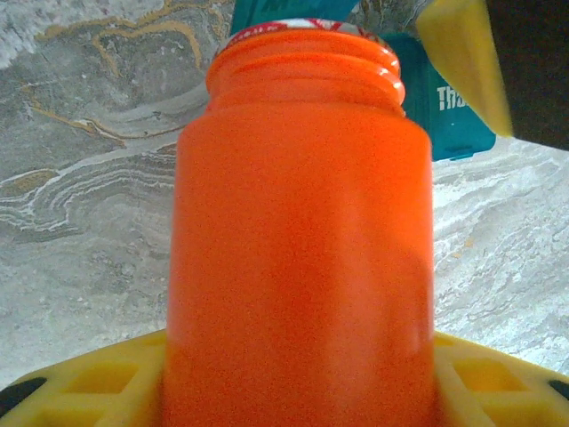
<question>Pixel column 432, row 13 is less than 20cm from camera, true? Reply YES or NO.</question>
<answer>YES.</answer>
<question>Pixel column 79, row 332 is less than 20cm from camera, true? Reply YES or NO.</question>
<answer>YES.</answer>
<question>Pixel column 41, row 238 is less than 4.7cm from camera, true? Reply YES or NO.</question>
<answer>NO.</answer>
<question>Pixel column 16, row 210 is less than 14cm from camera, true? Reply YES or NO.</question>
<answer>YES.</answer>
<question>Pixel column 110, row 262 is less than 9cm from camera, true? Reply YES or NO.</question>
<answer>NO.</answer>
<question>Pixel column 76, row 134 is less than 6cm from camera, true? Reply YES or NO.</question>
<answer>NO.</answer>
